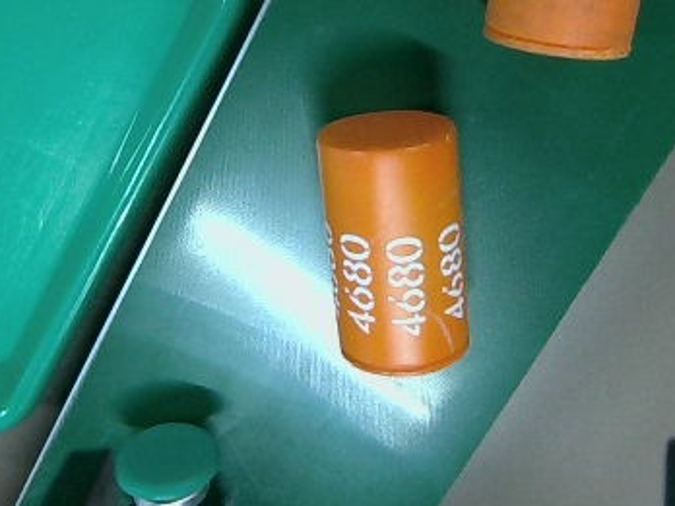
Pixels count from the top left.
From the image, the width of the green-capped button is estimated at 3.8 centimeters.
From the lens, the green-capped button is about 33.9 centimeters away.
